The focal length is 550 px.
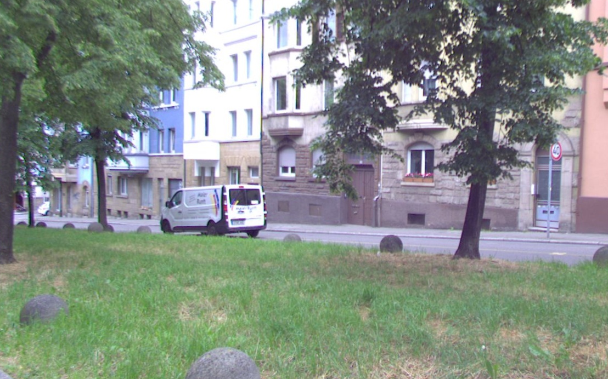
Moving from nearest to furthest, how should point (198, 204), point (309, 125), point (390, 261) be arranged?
point (390, 261) → point (198, 204) → point (309, 125)

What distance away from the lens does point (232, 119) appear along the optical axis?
110 ft

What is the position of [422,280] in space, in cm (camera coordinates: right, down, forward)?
(156, 116, 702)

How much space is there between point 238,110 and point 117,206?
18.0 meters

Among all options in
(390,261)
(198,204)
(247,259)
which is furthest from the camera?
(198,204)

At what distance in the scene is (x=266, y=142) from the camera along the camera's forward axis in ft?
99.3

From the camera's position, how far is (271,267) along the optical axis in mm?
9220

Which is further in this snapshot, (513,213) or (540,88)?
(513,213)

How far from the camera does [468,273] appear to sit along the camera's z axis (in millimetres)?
7309

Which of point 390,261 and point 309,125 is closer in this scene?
point 390,261

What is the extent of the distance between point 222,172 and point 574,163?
70.9 ft

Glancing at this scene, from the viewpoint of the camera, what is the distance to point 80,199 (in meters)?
51.8

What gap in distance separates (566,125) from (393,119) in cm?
256

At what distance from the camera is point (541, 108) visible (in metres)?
6.93

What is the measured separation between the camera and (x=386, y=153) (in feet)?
30.9

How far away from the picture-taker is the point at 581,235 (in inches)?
650

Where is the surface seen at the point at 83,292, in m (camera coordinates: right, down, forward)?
(-3.02, 1.39, 8.09)

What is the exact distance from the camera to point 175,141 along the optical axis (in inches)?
1509

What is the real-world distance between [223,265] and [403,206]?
48.0ft

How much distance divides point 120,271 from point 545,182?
14.3 metres

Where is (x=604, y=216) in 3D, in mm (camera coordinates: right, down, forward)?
(9483, 808, 16174)

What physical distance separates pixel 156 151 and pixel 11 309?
3413cm

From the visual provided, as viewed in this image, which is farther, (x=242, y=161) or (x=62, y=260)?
(x=242, y=161)
